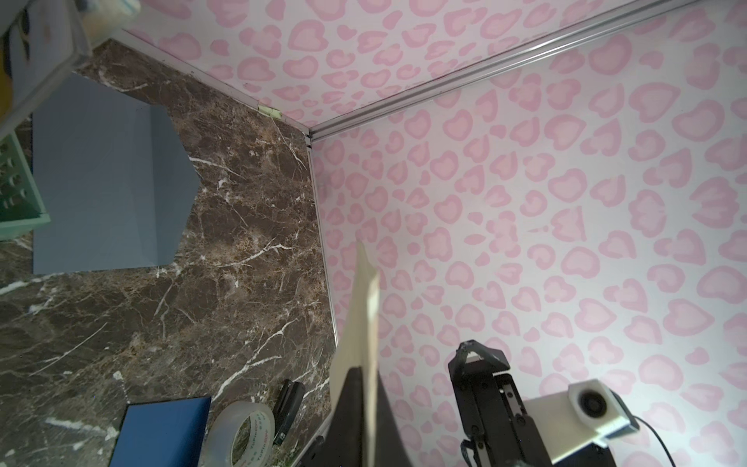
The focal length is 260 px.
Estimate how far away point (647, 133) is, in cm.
52.4
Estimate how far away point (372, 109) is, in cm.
72.0
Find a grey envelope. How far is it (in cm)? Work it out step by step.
Pixel: (108, 182)
Edges: (115, 90), (117, 268)
Size in pixels = √((117 − 115)² + (268 − 90)²) = 178 px
Physical size ≈ 21.8 cm
Distance from the camera = focal length × physical size / size in pixels = 260 × 21.8 / 178 = 31.8 cm
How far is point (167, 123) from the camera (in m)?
0.380
